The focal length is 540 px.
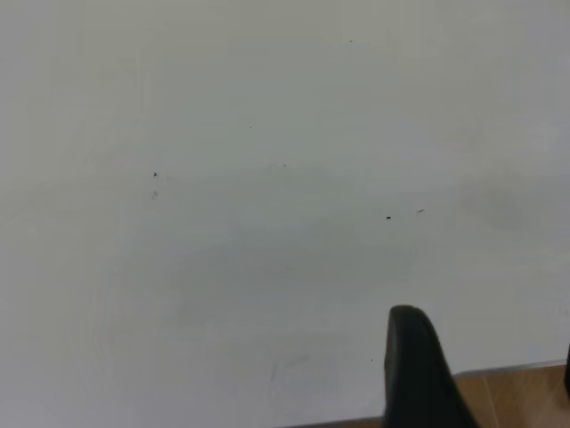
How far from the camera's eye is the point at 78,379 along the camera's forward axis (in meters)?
0.42

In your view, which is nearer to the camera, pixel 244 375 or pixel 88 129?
pixel 244 375

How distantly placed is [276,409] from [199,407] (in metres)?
0.06

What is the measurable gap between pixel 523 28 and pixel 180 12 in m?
0.35

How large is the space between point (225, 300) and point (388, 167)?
0.617ft

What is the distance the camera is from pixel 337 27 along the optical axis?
0.56 metres

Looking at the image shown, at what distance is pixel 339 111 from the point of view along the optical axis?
52.0cm

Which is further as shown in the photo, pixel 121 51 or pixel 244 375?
pixel 121 51

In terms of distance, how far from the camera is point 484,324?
0.43 m

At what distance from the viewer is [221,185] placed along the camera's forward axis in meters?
0.49

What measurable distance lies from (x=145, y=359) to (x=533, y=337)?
0.982 ft

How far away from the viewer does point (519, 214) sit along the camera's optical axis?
1.539 feet

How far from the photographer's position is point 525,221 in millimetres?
467

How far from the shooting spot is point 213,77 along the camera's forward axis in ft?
1.77

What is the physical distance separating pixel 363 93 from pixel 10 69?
352 millimetres

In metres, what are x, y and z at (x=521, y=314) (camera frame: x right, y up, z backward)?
(0.181, -0.074, -0.433)

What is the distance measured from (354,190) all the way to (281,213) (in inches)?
2.66

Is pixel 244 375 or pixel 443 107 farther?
pixel 443 107

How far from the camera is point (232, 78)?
21.26 inches

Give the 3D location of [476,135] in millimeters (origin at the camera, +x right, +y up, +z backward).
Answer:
(170, 79, -505)

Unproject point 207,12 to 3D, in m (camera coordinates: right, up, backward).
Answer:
(-0.088, 0.218, -0.577)
